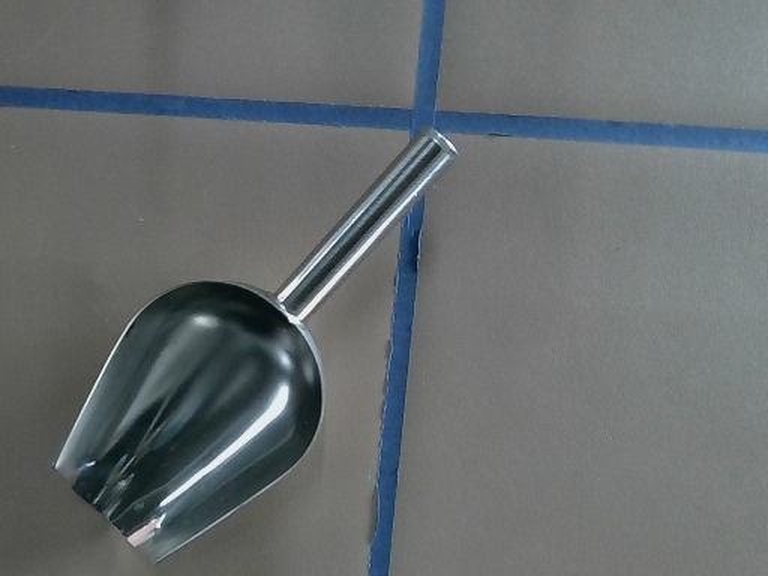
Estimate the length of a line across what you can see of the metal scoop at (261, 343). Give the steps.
Actual size ≈ 23.2 cm
Opposite edges: (98, 507), (455, 150)
Apparent size = √((455 − 98)² + (507 − 150)²) = 505 px
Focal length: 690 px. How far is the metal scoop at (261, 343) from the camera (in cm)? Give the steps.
Depth = focal length × actual size ÷ apparent size = 690 × 23.2 ÷ 505 = 31.7 cm
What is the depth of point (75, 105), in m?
0.346
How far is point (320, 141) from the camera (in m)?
0.336
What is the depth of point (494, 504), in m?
0.339
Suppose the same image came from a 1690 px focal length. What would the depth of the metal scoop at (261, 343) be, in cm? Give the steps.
Depth = focal length × actual size ÷ apparent size = 1690 × 23.2 ÷ 505 = 77.6 cm
